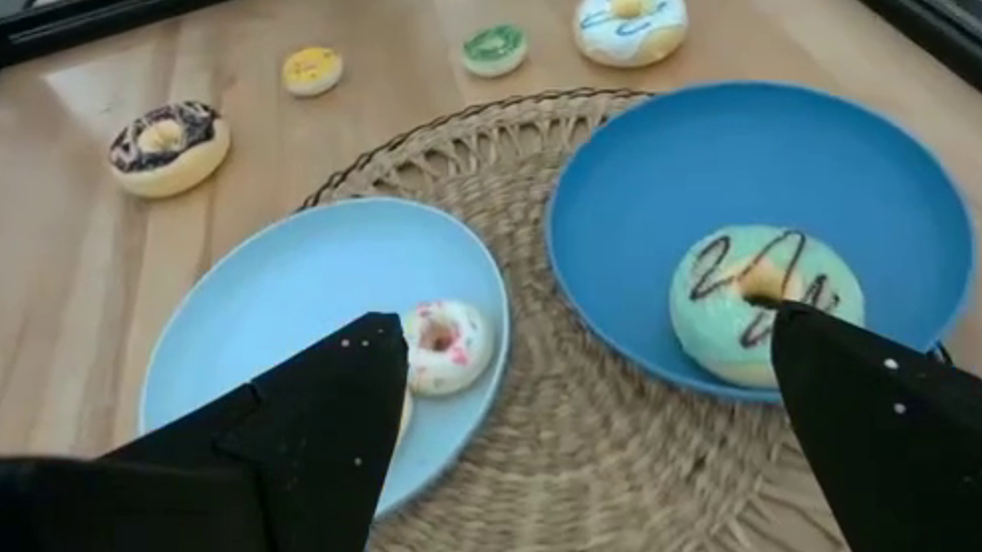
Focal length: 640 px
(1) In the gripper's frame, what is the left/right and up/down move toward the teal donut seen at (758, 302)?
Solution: It's 3.4 in right and 2.9 in down.
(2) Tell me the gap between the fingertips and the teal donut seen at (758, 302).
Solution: It measures 7.3 in.
